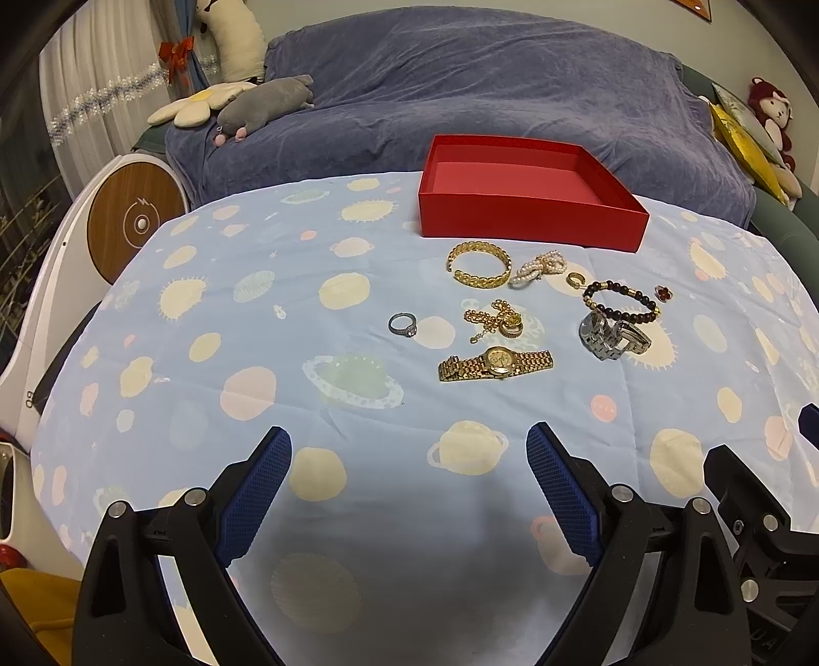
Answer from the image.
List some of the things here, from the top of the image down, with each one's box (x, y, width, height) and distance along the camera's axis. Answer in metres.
- gray plush toy: [214, 75, 100, 72]; 0.814 m
- red box: [419, 135, 230, 117]; 0.382 m
- gold bangle: [446, 241, 66, 48]; 0.253 m
- pearl bracelet: [509, 251, 58, 35]; 0.259 m
- gold ring: [566, 272, 20, 17]; 0.254 m
- black bead bracelet: [583, 280, 77, 44]; 0.218 m
- gold chain bracelet: [464, 299, 59, 45]; 0.224 m
- silver wristwatch: [578, 309, 73, 51]; 0.205 m
- gold ring: [498, 321, 25, 17]; 0.223 m
- gold wristwatch: [439, 346, 114, 36]; 0.200 m

